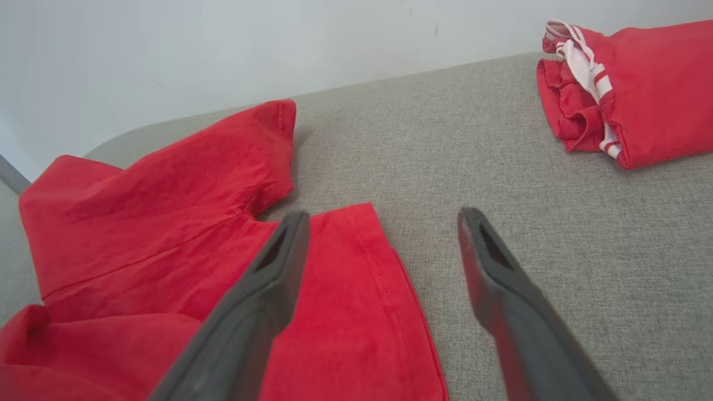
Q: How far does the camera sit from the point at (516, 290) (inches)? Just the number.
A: 3.0
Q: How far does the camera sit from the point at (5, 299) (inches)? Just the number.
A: 13.9
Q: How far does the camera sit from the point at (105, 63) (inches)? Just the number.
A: 29.9
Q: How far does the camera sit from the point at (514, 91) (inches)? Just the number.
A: 12.3
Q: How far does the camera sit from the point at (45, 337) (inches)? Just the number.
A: 9.4
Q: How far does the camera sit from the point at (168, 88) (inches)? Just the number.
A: 29.7
